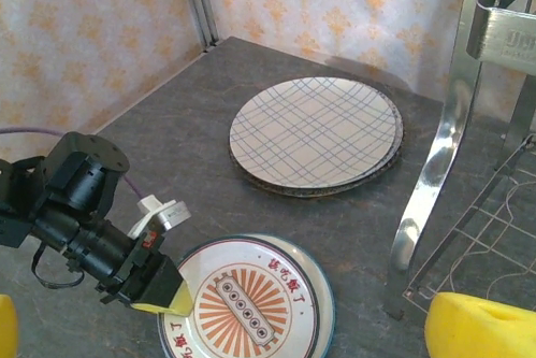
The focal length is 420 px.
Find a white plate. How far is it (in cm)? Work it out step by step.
Pixel: (315, 132)
Edges: (230, 133), (402, 133)
Span in pixels = 402 - 230 = 172 px
Real span: about 26.0 cm
Distance from the camera = focal length * real span / span in pixels = 420 * 26.0 / 172 = 63.5 cm
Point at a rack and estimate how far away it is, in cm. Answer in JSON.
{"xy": [498, 255], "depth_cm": 44.9}
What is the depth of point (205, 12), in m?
0.965
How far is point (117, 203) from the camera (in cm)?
68.4
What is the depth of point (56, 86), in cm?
81.7
